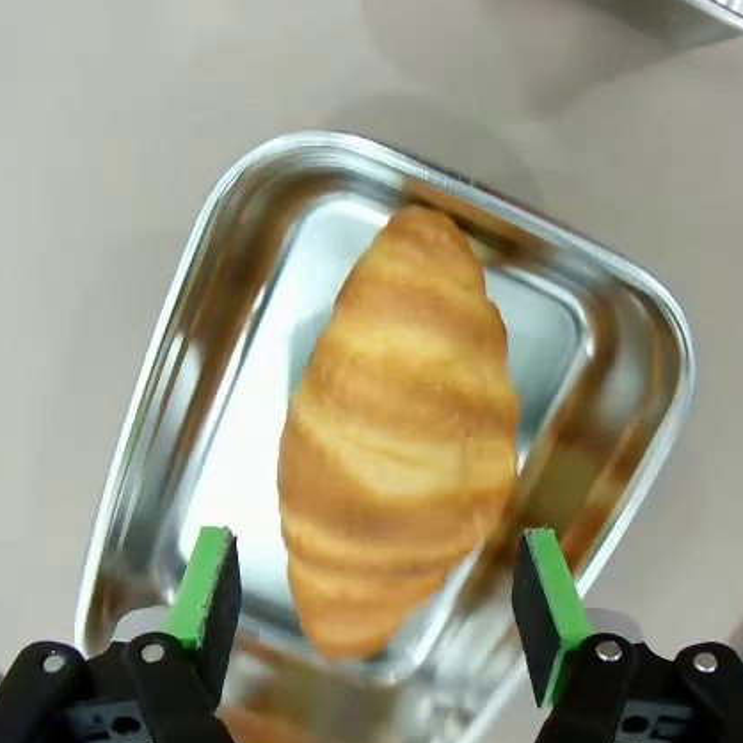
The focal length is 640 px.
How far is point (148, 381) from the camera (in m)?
0.150
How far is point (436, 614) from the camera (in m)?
0.216
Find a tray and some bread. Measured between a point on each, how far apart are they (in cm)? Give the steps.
Tray: at (598, 336), depth ≈ 19.3 cm
Bread: at (397, 470), depth ≈ 16.4 cm
Offset across the image ≈ 7.2 cm
Depth offset = 19.3 - 16.4 = 2.9 cm
Distance = √(offset across the image² + depth offset²) = √(7.2² + 2.9²) = 7.8 cm
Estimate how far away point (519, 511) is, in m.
0.204
